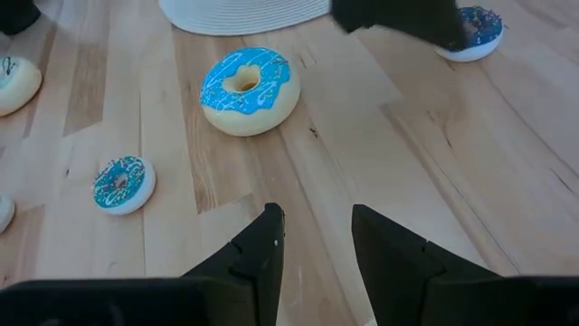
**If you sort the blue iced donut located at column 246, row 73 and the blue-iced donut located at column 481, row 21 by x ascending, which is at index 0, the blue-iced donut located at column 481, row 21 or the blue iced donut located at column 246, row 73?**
the blue iced donut

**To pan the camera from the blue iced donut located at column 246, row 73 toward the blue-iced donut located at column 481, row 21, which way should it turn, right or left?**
right

